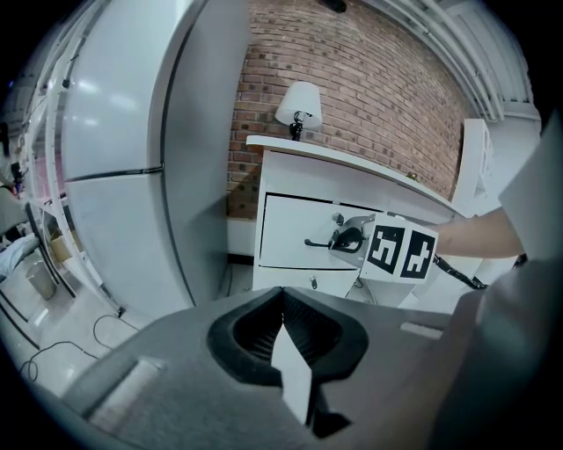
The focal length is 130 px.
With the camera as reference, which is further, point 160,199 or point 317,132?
point 317,132

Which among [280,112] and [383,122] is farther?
[383,122]

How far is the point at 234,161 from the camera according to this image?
2.320 ft

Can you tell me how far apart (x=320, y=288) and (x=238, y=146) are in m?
0.797

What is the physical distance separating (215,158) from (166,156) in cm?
30.5

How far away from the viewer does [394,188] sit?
26.8 centimetres

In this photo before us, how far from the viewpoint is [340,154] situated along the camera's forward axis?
182mm

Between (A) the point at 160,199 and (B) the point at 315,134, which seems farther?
(B) the point at 315,134

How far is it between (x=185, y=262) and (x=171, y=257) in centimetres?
7.8

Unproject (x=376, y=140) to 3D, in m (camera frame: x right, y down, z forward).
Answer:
(0.635, -0.565, 0.696)

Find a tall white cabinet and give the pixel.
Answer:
(113, 177)

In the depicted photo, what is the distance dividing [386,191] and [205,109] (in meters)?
0.557

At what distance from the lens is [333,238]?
0.912 feet

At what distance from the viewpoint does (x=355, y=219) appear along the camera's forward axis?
235mm

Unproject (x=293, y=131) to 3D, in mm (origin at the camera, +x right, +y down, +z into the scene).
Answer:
(56, -437, 551)

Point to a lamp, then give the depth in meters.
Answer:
(296,105), 0.430 meters

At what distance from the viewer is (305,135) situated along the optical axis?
2.227ft

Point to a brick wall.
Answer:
(370, 97)

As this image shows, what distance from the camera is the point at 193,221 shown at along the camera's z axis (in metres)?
0.374

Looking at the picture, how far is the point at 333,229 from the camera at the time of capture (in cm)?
29.3
